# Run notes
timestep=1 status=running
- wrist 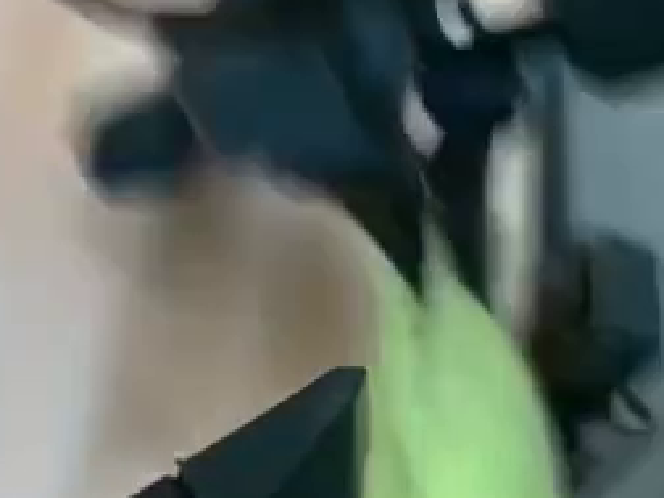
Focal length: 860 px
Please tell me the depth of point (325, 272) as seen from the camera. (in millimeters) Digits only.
279

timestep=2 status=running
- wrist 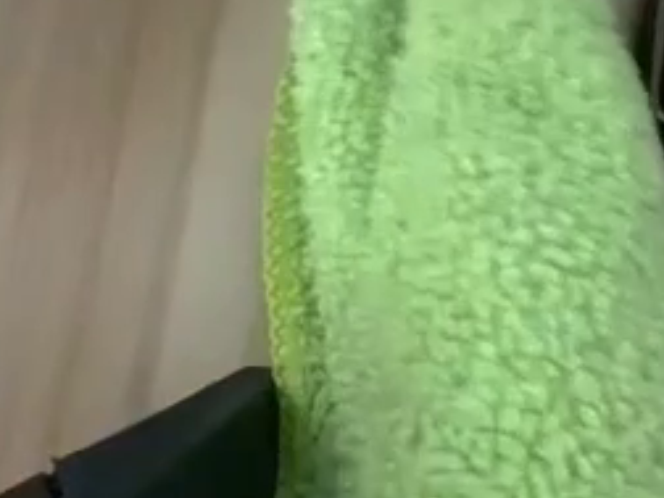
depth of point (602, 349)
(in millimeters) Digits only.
85

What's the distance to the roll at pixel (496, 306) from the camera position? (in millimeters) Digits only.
85

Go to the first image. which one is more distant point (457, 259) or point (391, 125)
point (457, 259)

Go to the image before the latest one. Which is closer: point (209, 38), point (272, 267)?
point (209, 38)

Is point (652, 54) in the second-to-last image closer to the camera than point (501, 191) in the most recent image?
Nope.

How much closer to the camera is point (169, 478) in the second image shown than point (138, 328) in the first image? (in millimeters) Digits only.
175

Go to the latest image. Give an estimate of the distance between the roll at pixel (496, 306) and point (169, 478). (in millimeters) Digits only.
35

